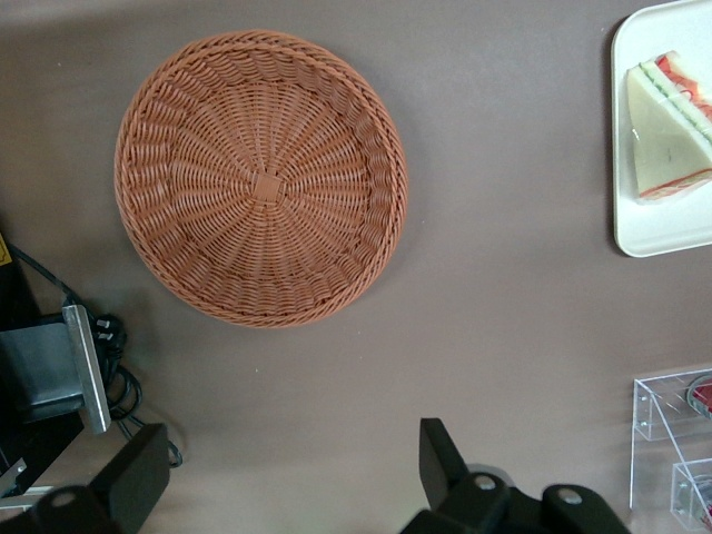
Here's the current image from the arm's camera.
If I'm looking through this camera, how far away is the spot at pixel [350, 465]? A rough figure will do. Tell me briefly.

It's about 60 centimeters away.

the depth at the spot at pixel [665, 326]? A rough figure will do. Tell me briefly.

About 55 centimeters from the camera.

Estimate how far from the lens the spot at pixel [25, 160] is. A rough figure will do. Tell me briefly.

It's roughly 47 centimeters from the lens.

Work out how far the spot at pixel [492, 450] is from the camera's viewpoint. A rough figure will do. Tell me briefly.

Approximately 60 centimeters.

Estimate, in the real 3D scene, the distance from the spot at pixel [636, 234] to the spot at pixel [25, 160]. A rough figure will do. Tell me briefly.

~70 centimeters

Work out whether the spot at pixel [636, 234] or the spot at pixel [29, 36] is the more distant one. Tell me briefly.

I think the spot at pixel [636, 234].

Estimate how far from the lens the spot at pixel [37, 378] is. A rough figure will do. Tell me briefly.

It's roughly 48 centimeters from the lens.

